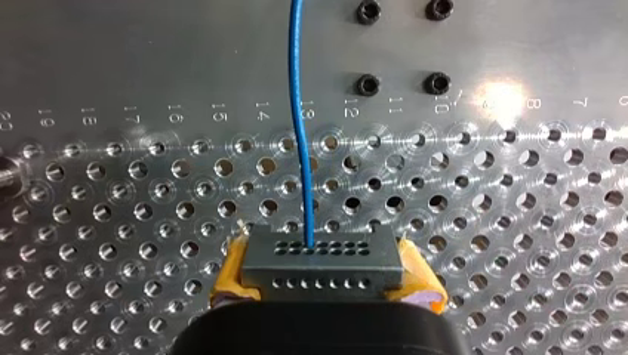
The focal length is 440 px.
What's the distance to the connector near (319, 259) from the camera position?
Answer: About 0.11 meters from the camera.
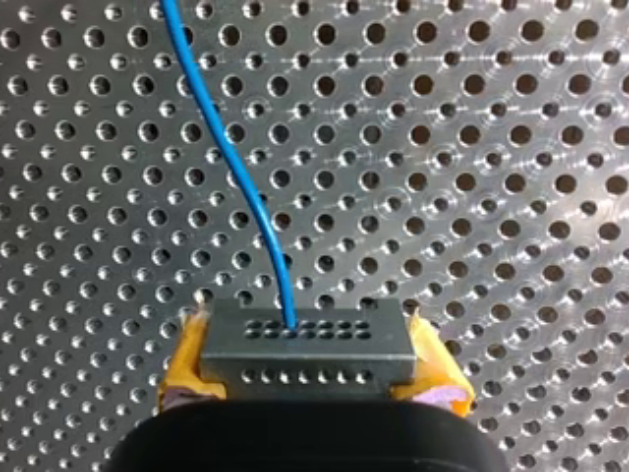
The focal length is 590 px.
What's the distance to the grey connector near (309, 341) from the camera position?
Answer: About 0.12 meters from the camera.
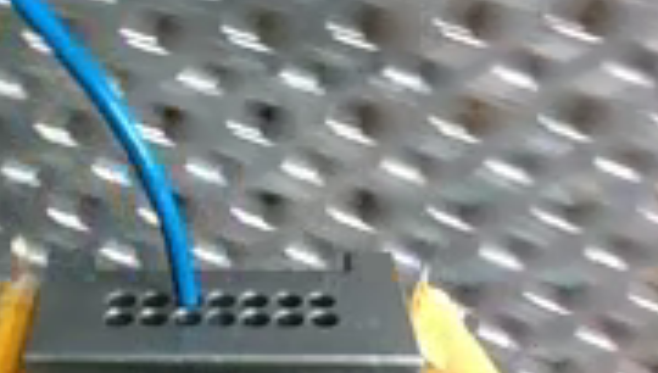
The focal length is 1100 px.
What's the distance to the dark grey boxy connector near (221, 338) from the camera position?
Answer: About 0.12 meters from the camera.
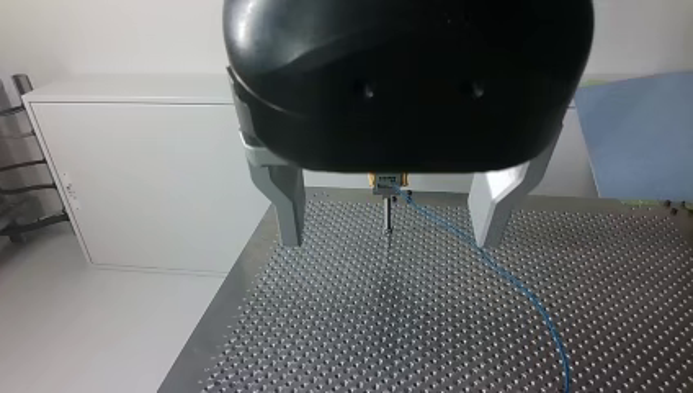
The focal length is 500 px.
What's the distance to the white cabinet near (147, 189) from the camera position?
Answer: About 1.76 meters from the camera.
